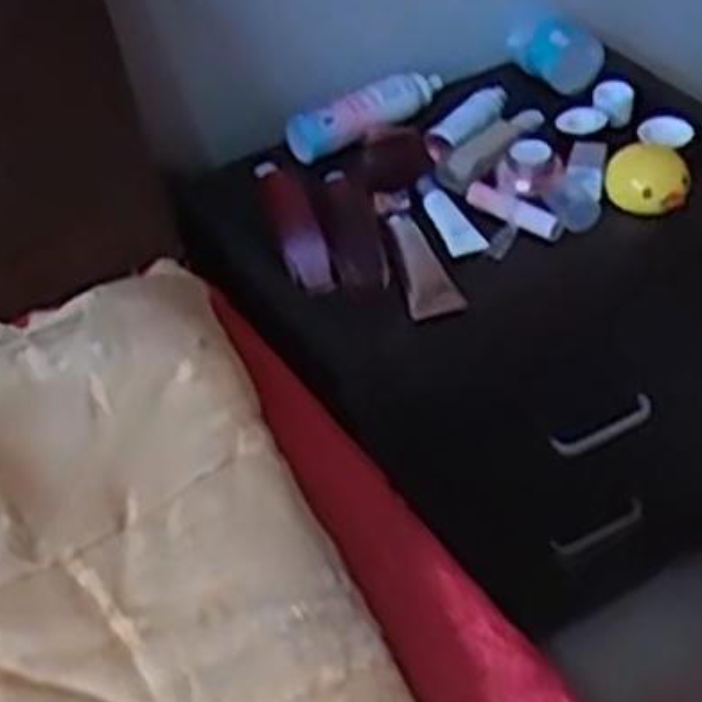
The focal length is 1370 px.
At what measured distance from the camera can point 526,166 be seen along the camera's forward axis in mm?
1178

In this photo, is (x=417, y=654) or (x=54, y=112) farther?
(x=54, y=112)

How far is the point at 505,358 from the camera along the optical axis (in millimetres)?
1100

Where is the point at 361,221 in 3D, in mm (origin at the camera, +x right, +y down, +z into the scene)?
(9, -110, 1169)

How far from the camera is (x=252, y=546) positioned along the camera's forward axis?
2.523ft

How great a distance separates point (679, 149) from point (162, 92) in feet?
1.58

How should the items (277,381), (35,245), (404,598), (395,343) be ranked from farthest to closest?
1. (35,245)
2. (395,343)
3. (277,381)
4. (404,598)

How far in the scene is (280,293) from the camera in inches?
48.50

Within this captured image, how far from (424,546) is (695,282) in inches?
18.76

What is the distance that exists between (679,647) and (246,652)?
0.76 meters

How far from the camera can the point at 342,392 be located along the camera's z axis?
1.03m

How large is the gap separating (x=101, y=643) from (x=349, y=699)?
14.0 cm

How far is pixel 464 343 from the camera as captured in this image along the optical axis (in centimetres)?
107.7

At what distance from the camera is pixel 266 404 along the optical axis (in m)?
0.85

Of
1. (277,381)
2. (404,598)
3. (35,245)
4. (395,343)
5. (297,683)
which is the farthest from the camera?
(35,245)

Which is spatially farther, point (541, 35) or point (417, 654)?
point (541, 35)

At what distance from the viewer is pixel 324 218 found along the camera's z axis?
1126mm

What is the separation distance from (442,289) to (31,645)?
18.58 inches

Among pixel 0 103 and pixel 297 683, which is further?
pixel 0 103

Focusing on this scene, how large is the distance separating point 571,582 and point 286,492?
0.57 meters

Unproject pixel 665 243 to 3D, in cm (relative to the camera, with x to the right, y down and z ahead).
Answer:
(27.1, -9.3, 116.6)

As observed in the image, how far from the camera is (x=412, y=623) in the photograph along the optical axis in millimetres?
784

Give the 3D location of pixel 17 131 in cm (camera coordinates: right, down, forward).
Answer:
(-27.3, -18.0, 113.8)
